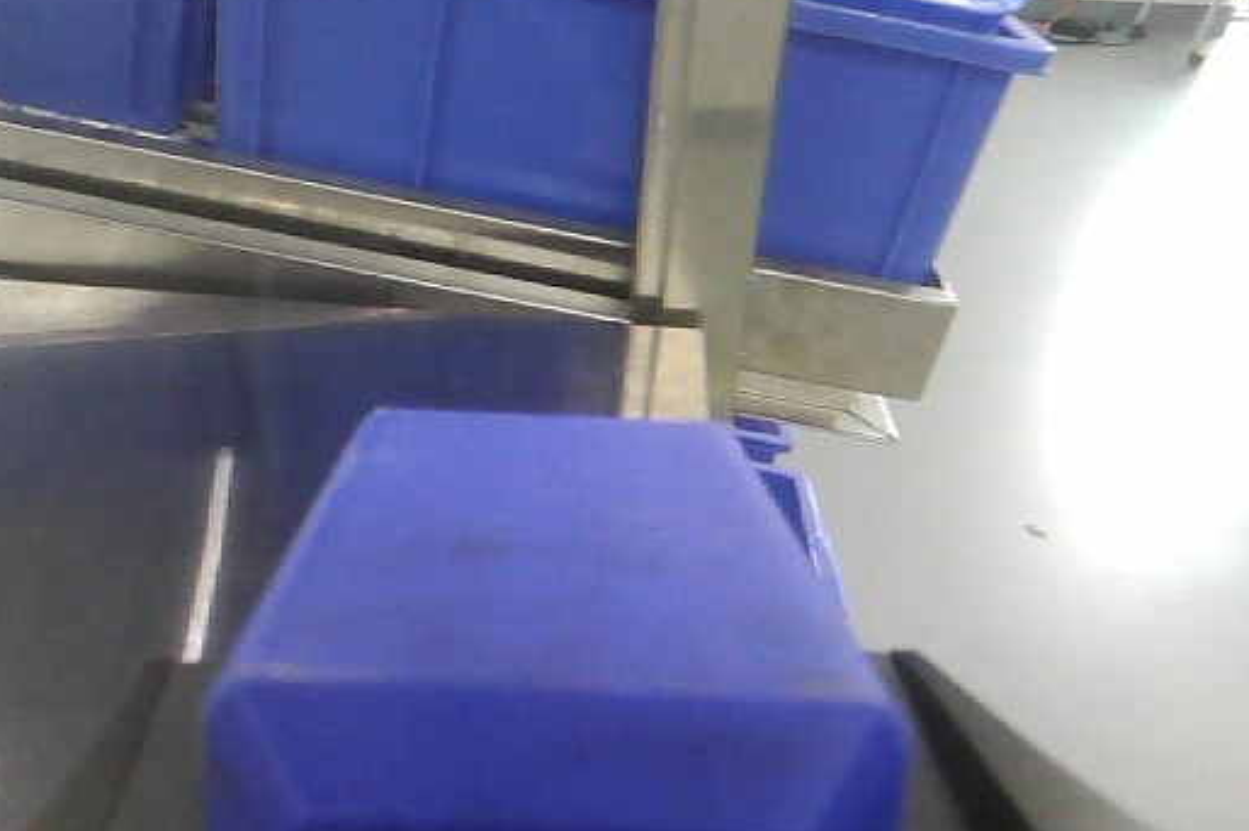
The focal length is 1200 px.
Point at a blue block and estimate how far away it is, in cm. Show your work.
Position in the image: (557, 727)
Endpoints: (207, 721), (902, 721)
Apparent span = 902 - 207 = 695 px
True span ≈ 4.2 cm
Distance from the camera = focal length · true span / apparent span = 1200 · 4.2 / 695 = 7.3 cm
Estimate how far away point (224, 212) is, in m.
0.711
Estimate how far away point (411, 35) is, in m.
0.688
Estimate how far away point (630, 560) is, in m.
0.091
